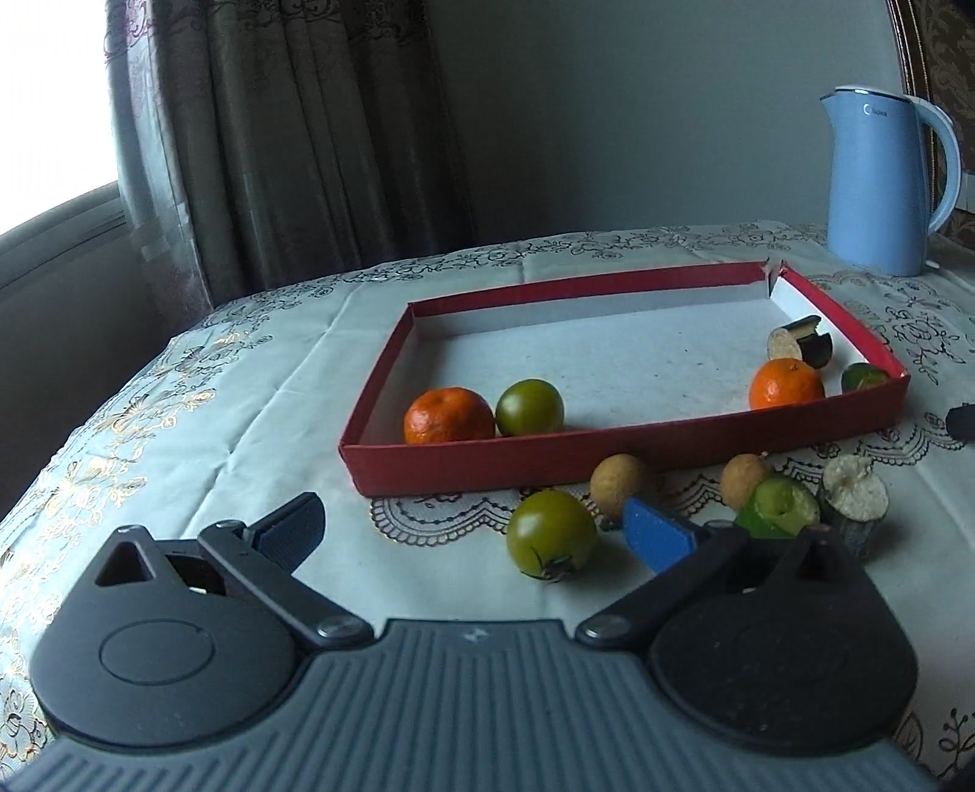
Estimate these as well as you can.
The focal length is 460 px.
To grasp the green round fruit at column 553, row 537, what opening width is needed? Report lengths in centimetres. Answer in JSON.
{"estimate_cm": 3.3}

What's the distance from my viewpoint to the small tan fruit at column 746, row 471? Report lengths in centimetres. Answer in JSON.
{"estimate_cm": 16.2}

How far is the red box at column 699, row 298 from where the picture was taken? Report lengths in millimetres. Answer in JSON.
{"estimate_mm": 338}

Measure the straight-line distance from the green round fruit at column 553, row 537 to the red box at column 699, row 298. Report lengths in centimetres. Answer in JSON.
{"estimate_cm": 27.4}

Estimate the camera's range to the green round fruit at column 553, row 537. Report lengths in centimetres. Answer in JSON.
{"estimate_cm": 15.3}

